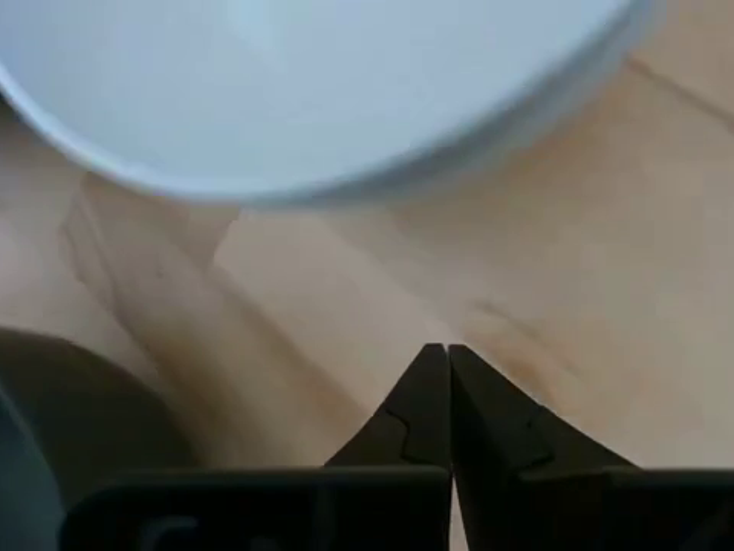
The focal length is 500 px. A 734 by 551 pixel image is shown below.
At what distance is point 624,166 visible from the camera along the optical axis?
0.434ft

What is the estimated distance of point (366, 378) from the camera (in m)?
0.169

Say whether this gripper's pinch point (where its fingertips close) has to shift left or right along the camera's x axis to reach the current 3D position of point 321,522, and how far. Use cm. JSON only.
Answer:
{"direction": "left", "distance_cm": 2.3}

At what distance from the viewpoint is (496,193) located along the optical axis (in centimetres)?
14.8

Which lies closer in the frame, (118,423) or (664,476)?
(664,476)

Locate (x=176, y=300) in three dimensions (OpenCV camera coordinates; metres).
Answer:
(-0.077, 0.010, 0.208)

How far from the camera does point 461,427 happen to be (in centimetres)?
8.3

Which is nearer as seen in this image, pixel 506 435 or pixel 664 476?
pixel 664 476

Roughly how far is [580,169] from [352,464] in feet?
0.374

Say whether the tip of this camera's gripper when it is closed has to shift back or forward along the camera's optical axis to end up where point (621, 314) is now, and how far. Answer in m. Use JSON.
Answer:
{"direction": "forward", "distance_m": 0.025}

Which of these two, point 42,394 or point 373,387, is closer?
point 42,394

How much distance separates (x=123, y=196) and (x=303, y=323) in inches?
4.13

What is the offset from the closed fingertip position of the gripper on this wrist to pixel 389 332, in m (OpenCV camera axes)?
(-0.012, 0.000, 0.057)

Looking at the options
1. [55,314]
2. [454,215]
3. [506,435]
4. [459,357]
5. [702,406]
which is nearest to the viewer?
[506,435]

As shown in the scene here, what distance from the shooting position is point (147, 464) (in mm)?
150

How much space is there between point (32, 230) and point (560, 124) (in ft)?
0.797

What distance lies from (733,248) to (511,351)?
65 millimetres

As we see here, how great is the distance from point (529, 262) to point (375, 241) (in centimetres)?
5.1

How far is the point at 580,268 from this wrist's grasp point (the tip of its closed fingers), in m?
0.056

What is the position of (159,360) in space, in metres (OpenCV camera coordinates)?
(-0.085, 0.035, 0.212)

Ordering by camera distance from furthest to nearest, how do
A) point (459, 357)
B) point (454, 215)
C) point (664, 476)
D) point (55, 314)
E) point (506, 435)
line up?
1. point (55, 314)
2. point (454, 215)
3. point (459, 357)
4. point (506, 435)
5. point (664, 476)

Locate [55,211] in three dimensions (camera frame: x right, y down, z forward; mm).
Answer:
(-144, -29, 242)

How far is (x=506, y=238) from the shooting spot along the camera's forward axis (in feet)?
0.482

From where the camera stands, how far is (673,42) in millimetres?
127

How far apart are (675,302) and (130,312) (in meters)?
0.206

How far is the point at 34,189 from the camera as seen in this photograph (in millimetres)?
249

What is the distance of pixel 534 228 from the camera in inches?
5.65
